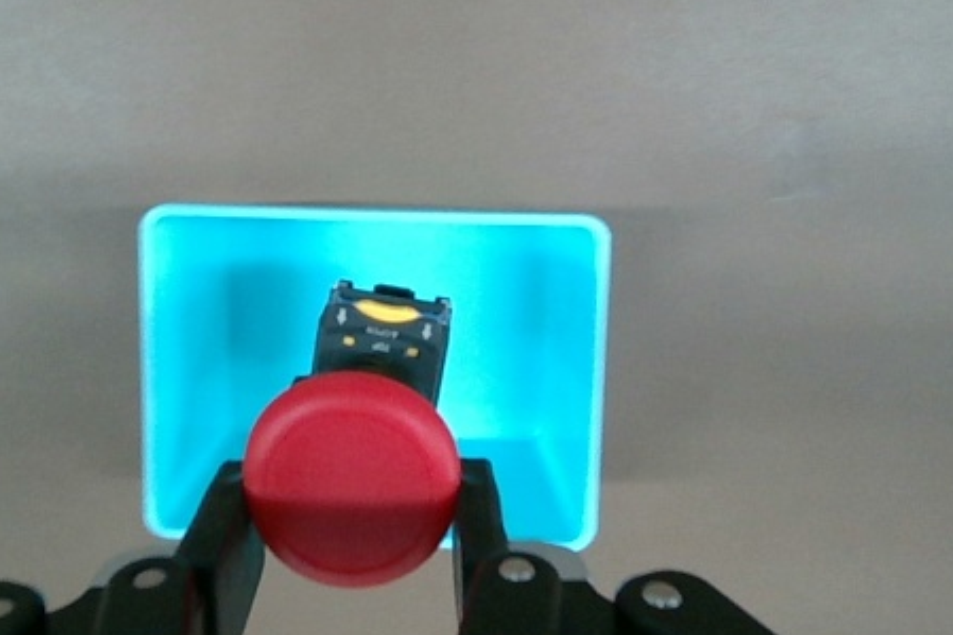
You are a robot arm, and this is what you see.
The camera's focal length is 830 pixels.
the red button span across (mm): 37
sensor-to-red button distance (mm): 139
